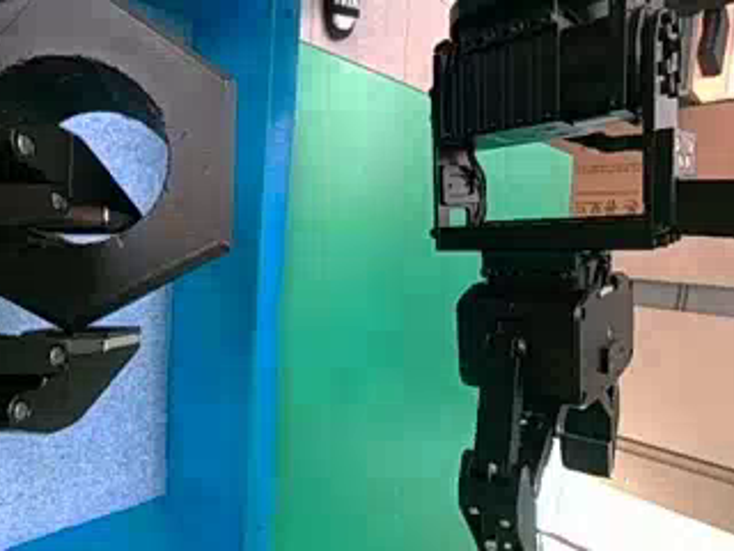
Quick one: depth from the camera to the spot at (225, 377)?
1.0 ft.
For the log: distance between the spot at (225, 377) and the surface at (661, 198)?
0.8 ft.
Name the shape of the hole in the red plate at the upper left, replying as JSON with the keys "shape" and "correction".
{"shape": "round", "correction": "The plate is dark grey or brown, not red."}
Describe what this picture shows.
A robot gripper's black jaws are by a dark angular piece with a round hole above a blue-sided area with a speckled light blue base, with a green surface and a black robot arm beyond.
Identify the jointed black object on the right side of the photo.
It is a black robot arm.
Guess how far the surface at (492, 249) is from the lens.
0.8 ft.
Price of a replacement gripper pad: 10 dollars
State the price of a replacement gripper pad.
10 dollars
